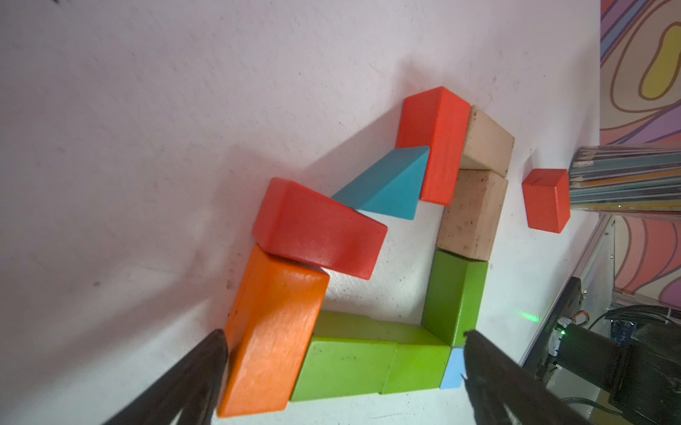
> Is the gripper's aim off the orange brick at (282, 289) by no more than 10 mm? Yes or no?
no
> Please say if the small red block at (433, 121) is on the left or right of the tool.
right
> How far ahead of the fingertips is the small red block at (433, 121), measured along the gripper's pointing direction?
76 mm
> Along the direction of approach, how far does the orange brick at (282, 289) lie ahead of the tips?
11 mm
